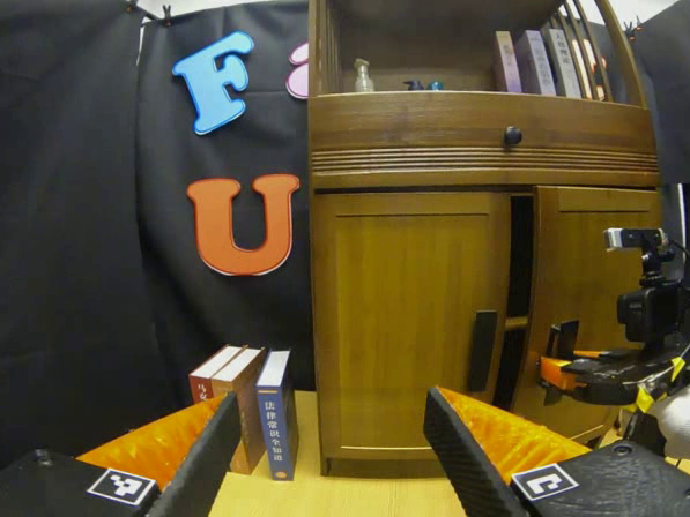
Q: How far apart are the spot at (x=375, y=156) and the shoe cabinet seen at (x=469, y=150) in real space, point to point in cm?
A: 13.3 centimetres.
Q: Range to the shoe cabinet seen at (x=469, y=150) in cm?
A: 46.9 centimetres.
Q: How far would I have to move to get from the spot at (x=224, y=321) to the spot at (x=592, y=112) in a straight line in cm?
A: 106.4 centimetres.
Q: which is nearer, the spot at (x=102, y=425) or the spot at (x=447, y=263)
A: The spot at (x=447, y=263).
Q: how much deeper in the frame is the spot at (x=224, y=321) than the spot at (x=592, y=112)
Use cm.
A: 60.7 centimetres.
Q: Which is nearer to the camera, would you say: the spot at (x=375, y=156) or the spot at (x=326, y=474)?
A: The spot at (x=375, y=156).
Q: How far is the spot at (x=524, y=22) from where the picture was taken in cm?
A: 67.4 centimetres.
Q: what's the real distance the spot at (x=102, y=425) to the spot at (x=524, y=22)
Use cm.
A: 163.8 centimetres.
